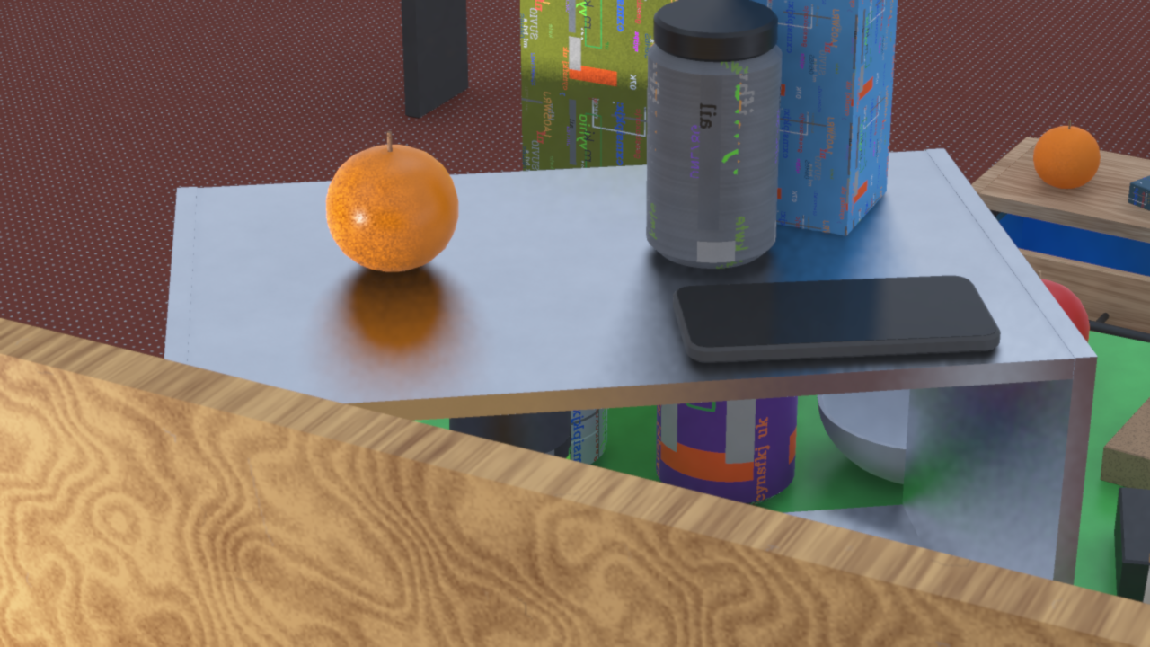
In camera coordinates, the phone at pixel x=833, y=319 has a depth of 110.3 cm.
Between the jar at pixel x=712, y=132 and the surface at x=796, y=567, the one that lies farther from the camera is the jar at pixel x=712, y=132.
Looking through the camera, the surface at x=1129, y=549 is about 133.2 cm away.
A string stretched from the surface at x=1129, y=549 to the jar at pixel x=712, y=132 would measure 38.8 cm.
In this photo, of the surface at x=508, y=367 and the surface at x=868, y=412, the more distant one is the surface at x=868, y=412.
